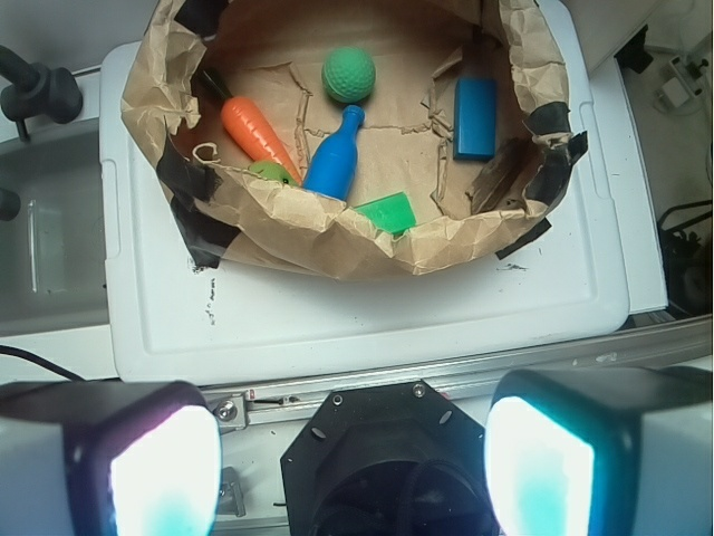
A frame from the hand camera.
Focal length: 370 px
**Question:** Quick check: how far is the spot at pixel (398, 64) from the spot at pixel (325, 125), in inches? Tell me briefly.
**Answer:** From the spot at pixel (398, 64) to the spot at pixel (325, 125) it is 3.3 in.

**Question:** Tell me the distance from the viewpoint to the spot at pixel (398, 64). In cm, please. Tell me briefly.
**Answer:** The spot at pixel (398, 64) appears at a camera distance of 30.9 cm.

